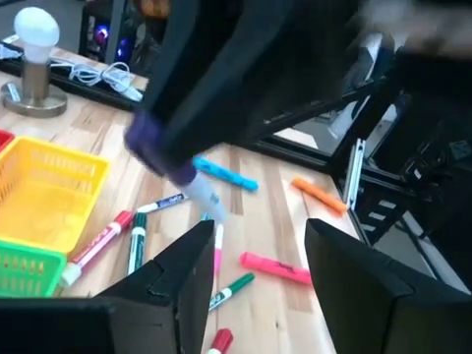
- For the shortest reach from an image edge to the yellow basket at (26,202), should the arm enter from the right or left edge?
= left
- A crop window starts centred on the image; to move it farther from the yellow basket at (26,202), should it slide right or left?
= right
